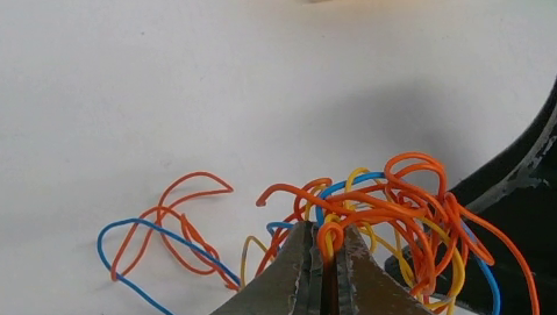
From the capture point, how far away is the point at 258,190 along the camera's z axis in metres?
0.286

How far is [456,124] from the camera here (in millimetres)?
342

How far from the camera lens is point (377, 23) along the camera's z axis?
0.358m

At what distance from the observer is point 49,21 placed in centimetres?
29.3

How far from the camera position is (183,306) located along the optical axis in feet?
0.829

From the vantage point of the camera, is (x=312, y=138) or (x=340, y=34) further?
(x=340, y=34)

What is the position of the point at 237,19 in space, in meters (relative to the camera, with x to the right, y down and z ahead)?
(-0.025, -0.087, 0.327)

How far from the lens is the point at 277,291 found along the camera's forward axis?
0.297 ft

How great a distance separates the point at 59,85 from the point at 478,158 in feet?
0.856

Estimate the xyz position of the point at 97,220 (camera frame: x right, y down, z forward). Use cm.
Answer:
(-8.8, 3.1, 25.9)

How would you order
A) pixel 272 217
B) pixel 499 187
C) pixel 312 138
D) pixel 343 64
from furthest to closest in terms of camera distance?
1. pixel 343 64
2. pixel 312 138
3. pixel 272 217
4. pixel 499 187

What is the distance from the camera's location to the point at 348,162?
0.308m

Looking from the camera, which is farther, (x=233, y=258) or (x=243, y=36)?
(x=243, y=36)

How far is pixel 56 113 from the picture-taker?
27.5 centimetres

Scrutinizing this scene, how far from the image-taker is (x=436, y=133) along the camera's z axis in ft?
1.097

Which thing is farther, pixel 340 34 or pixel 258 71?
pixel 340 34

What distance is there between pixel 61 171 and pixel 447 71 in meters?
0.259

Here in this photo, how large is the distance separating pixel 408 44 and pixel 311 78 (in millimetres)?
86

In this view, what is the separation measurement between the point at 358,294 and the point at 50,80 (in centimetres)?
24.3

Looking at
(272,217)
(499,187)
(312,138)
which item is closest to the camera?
(499,187)

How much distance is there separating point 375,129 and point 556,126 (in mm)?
155

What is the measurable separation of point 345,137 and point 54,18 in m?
0.178

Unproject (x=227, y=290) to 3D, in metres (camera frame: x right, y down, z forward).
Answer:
(-0.026, 0.068, 0.261)
